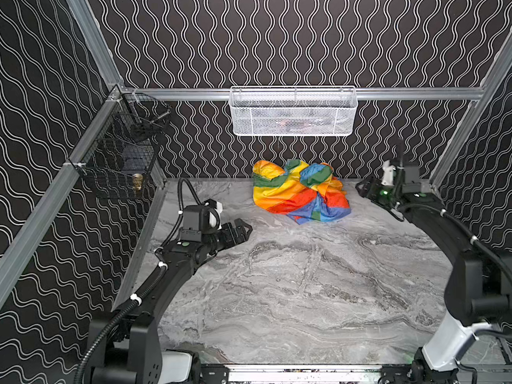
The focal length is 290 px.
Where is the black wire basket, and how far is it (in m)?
(116, 163), 0.945 m
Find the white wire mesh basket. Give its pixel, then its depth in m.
(290, 111), 0.616 m
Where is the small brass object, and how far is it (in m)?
(137, 177), 0.827 m
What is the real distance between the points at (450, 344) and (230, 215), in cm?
79.2
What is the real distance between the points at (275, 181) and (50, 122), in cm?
69.1
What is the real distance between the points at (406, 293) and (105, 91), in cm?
114.0
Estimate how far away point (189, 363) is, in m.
0.65
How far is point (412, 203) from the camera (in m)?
0.66
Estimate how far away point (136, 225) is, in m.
1.07
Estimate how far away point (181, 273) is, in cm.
56.9
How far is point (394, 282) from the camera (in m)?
0.94
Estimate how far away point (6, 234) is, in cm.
56.4
